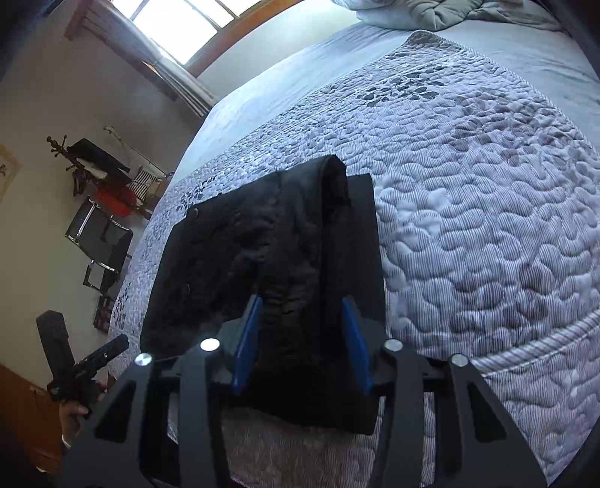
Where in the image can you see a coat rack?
(93, 165)

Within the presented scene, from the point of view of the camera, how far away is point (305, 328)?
120mm

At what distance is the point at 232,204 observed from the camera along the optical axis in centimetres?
18.9

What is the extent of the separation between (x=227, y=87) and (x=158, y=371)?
2.317m

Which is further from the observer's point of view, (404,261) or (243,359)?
(404,261)

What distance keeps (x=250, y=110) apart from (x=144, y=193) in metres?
2.023

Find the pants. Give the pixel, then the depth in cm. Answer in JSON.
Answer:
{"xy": [243, 244], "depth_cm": 16.3}

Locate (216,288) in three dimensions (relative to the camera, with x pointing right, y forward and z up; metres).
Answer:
(-0.067, 0.169, -0.033)

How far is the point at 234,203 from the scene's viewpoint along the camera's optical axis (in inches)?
7.42

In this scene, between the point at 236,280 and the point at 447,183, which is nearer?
the point at 236,280

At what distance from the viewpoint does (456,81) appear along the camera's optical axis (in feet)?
0.782

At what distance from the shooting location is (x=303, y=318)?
122 millimetres

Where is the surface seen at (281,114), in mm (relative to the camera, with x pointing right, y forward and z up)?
(-60, 594, 387)

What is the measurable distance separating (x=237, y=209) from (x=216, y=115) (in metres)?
1.348

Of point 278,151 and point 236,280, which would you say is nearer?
point 236,280

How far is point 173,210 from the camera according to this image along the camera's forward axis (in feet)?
2.256

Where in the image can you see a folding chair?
(101, 247)

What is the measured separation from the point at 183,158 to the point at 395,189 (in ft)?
4.041

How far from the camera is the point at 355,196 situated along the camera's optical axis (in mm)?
190

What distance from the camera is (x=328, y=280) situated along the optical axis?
0.139 m
